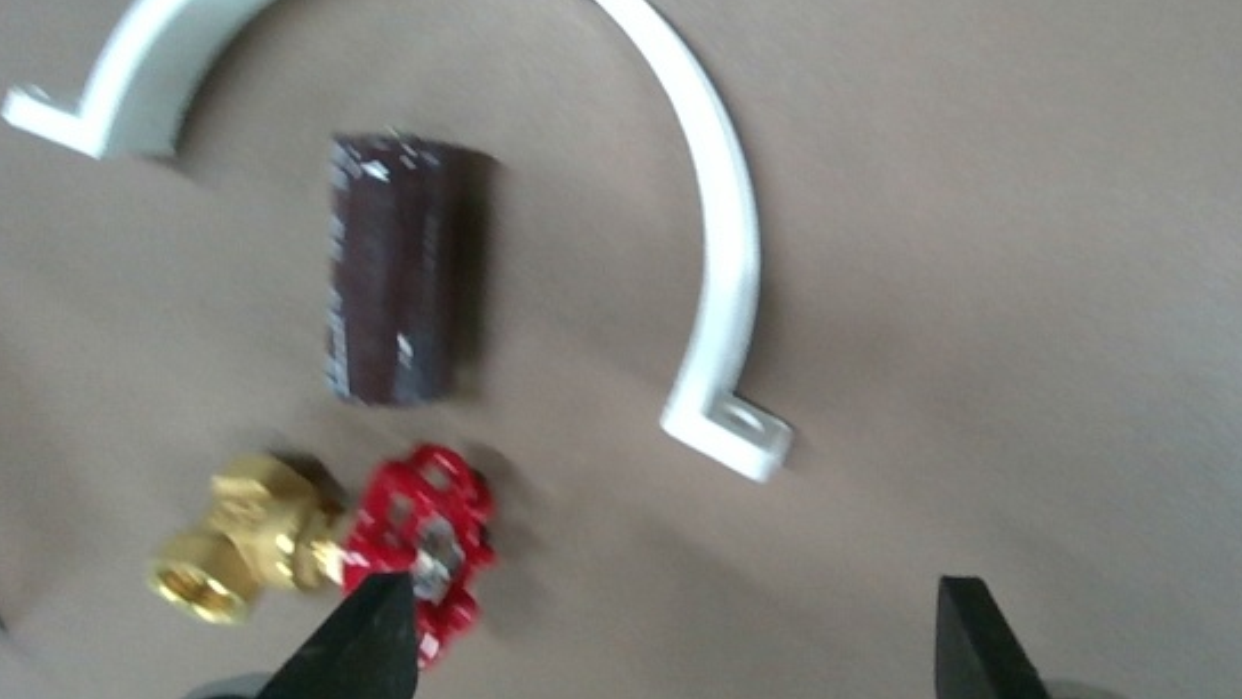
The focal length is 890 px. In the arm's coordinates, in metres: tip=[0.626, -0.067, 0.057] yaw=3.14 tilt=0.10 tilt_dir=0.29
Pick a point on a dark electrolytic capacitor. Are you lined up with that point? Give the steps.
Dark electrolytic capacitor: pixel (402, 270)
Going straight down, the gripper lands at: (715, 501)
Gap right in the picture ≈ -0.068 m
Gap up in the picture ≈ 0.063 m
Picture right, in the arm's axes = (cos(yaw), sin(yaw)) = (cos(3.14), sin(3.14)) = (-1.000, 0.002)
Picture up, in the arm's axes = (-sin(yaw), cos(yaw)) = (-0.002, -1.000)
Move = gap right × picture right + gap up × picture up = -0.068 × (-1.000, 0.002) + 0.063 × (-0.002, -1.000) = (0.068, -0.063) m
Target = tip + move = (0.626, -0.067) + (0.068, -0.063) = (0.694, -0.130) m
Distance to move = √(0.068² + (-0.063)²) = 0.093 m
Lined up (within 0.02 m)? 0.093 ≥ 0.02, so no
